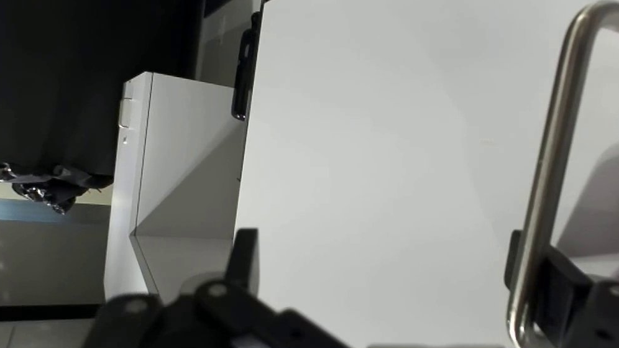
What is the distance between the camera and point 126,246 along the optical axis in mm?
1302

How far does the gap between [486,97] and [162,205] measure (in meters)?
1.233

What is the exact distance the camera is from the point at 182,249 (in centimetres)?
122.9

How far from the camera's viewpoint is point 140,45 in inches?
78.15

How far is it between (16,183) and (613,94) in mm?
2059

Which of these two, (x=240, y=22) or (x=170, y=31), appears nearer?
(x=240, y=22)

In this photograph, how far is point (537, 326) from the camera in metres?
0.140

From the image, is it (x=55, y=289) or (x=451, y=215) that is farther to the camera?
(x=55, y=289)

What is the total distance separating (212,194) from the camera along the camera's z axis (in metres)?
1.380

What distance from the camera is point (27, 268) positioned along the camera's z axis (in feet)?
8.609

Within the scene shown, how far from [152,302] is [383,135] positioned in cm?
20.2

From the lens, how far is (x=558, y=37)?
7.45 inches

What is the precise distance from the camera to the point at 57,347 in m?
2.286

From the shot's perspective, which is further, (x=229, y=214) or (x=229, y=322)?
(x=229, y=214)

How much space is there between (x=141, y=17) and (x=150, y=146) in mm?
943

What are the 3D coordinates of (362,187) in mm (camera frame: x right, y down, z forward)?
(34, 9, 297)

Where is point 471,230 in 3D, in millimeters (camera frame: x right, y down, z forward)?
(76, 27, 216)

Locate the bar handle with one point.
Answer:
(556, 133)
